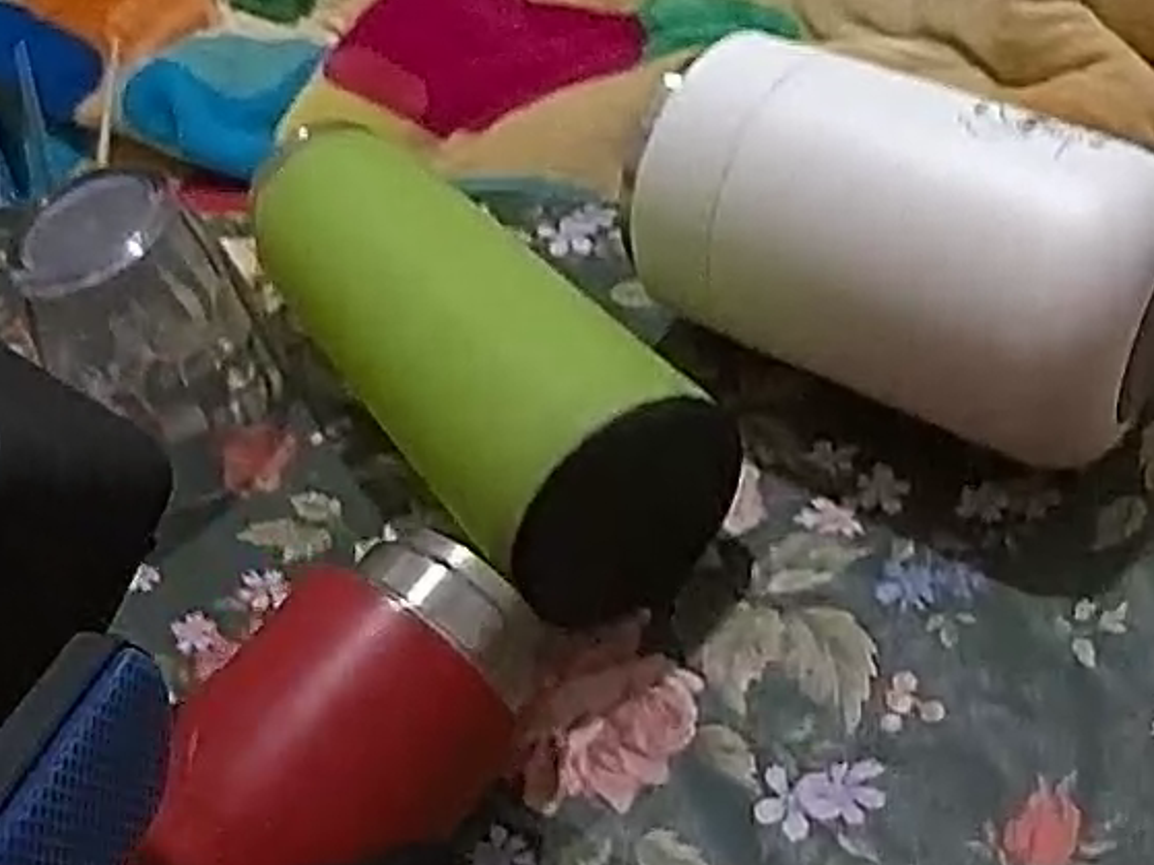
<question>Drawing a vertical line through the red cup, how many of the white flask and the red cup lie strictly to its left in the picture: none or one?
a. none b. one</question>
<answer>a</answer>
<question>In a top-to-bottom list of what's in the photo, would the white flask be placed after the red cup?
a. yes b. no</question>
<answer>b</answer>
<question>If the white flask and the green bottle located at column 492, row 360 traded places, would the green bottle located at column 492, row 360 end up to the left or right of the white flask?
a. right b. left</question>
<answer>a</answer>
